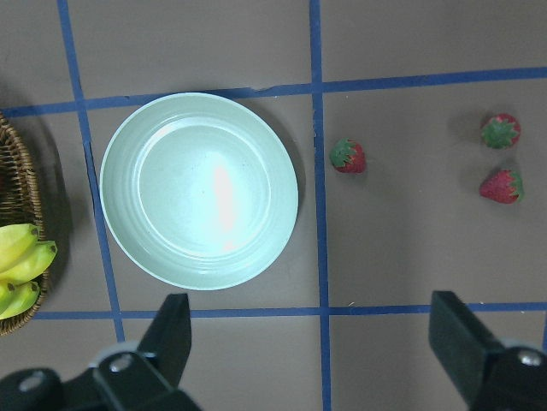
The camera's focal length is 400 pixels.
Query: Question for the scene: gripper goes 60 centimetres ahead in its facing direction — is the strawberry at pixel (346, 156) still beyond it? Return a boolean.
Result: false
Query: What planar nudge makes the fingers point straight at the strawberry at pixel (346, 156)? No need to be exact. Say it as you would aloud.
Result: right: four centimetres / up: four centimetres
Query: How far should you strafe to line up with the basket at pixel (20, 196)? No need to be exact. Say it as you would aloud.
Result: left: twenty-nine centimetres
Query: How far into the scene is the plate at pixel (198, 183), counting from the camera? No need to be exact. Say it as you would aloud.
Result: forty-one centimetres
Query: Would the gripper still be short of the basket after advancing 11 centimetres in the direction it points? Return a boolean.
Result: true
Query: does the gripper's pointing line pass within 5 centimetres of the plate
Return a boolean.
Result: false
